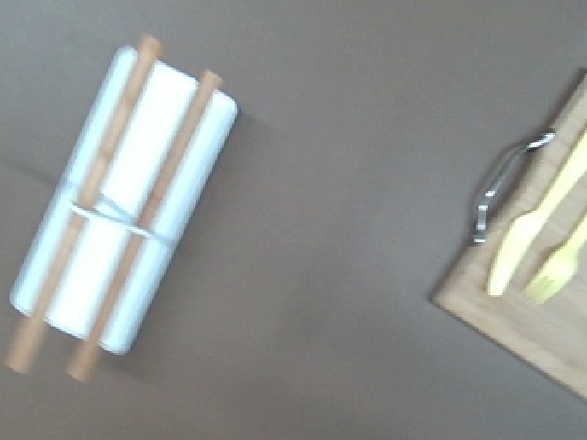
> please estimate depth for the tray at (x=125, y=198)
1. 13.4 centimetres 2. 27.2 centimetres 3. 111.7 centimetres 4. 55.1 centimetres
4.
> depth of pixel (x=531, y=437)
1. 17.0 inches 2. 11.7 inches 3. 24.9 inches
3.
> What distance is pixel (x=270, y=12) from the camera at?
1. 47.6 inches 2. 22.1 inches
2.
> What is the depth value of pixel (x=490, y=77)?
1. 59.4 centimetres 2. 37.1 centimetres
1.
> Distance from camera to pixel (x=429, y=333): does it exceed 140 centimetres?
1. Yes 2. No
2.
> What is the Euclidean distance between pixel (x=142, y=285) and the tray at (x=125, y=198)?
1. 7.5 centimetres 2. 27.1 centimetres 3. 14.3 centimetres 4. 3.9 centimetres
1.
